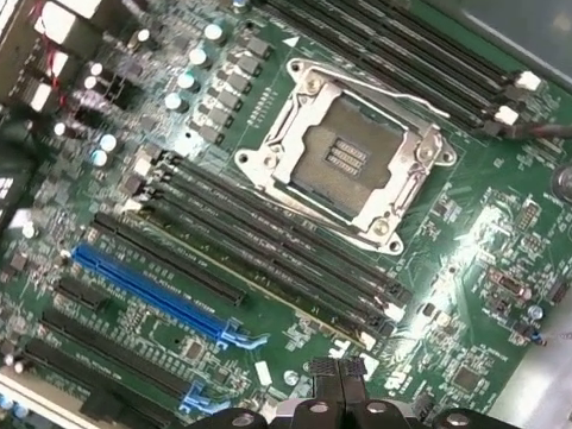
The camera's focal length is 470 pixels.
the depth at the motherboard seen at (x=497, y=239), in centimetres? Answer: 24.9
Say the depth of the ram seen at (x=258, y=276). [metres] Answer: 0.257
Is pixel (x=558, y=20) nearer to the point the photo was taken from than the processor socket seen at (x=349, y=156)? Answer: yes
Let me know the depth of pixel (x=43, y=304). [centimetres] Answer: 26.7
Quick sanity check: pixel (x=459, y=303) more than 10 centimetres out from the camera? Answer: yes
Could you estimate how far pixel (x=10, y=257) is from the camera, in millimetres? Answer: 267
